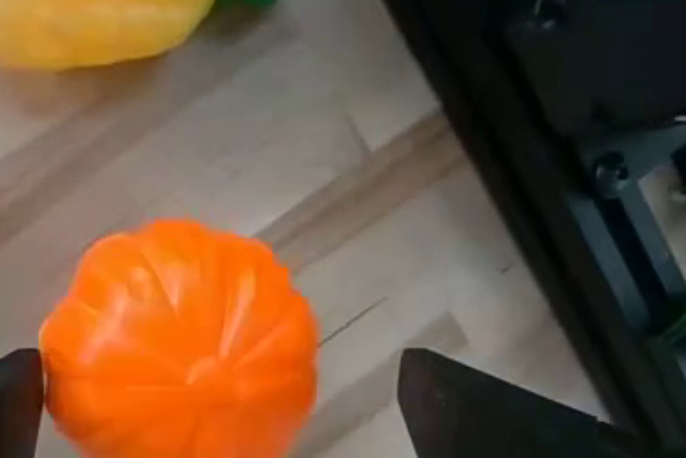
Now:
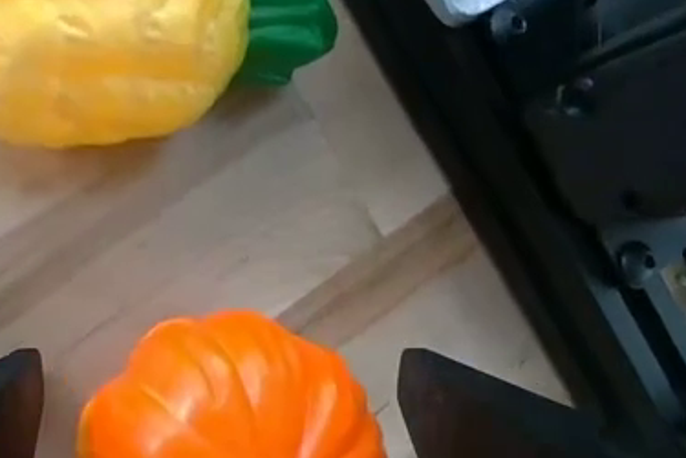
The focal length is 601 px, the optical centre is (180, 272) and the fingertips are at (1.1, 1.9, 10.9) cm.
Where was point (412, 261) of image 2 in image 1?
[400, 175]
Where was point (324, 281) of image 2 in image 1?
[311, 194]
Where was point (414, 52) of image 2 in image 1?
out of view
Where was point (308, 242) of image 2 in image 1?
[297, 157]
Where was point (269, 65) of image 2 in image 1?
out of view
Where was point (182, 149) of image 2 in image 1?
[175, 68]
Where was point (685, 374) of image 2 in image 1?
[654, 280]
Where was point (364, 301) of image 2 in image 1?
[351, 213]
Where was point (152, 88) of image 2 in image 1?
[137, 12]
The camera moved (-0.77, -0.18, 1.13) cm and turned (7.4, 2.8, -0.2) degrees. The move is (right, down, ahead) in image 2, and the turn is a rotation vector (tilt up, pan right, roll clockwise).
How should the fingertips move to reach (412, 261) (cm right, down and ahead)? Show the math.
Same point in image 1: (400, 175)
Lens distortion: small
Corrected for the turn = (400, 175) rotated by (-7.4, -2.8, 0.2) degrees = (365, 255)
Shift in x = 365 - 412 = -47 px
Pixels from centre = 365 - 180 = 185 px
Depth = (focal length · move right - pixels from centre · move ahead) / shift = (601 · (-0.77) - 185 · 1.13) / (-47) = (-462.77 - 209.05) / (-47) = -671.82 / (-47) = 14.3 cm
Right of the camera = (x - centre x) · depth / focal length = (412 - 180) · 14.3 / 601 = 5.5 cm
Down from the camera = (y - centre y) · depth / focal length = (261 - 272) · 14.3 / 601 = -0.3 cm
Offset = (right, down, depth) - fingertips = (5.5, -0.3, 14.3) - (1.1, 1.9, 10.9) = (4.4, -2.2, 3.4) cm
Would closing now pinch that exact spot? no
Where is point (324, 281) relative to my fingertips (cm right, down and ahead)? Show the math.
Same point in image 1: (311, 194)
Lens distortion: small
Corrected for the turn = (311, 194) rotated by (-7.4, -2.8, 0.2) degrees = (280, 273)
Shift in x = 280 - 324 = -44 px
Pixels from centre = 280 - 180 = 100 px
Depth = (focal length · move right - pixels from centre · move ahead) / shift = (601 · (-0.77) - 100 · 1.13) / (-44) = (-462.77 - 113) / (-44) = -575.77 / (-44) = 13.1 cm
Right of the camera = (x - centre x) · depth / focal length = (324 - 180) · 13.1 / 601 = 3.1 cm
Down from the camera = (y - centre y) · depth / focal length = (281 - 272) · 13.1 / 601 = 0.2 cm
Offset = (right, down, depth) - fingertips = (3.1, 0.2, 13.1) - (1.1, 1.9, 10.9) = (2.0, -1.7, 2.2) cm
Would closing now pinch that exact spot? no
